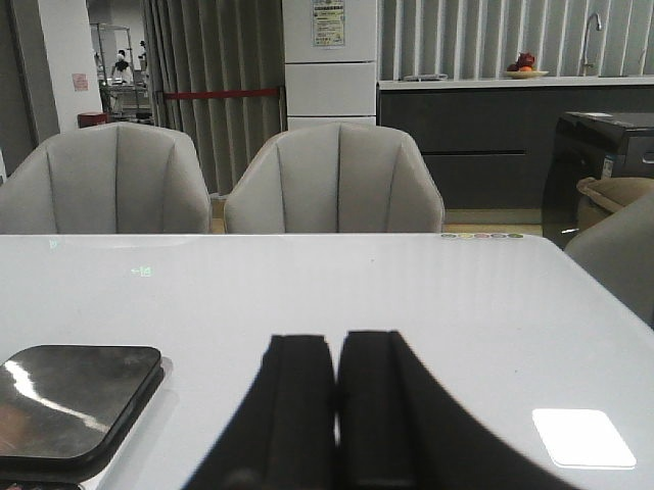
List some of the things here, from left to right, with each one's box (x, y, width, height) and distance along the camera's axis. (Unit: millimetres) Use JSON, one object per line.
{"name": "beige upholstered chair", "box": [0, 122, 211, 112], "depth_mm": 1212}
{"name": "beige upholstered chair", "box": [225, 122, 220, 112], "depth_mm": 1187}
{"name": "white square sheet", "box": [532, 408, 105, 61], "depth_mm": 398}
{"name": "beige upholstered chair", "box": [565, 192, 89, 133], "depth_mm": 746}
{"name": "brown cushion", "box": [577, 178, 77, 53], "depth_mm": 1518}

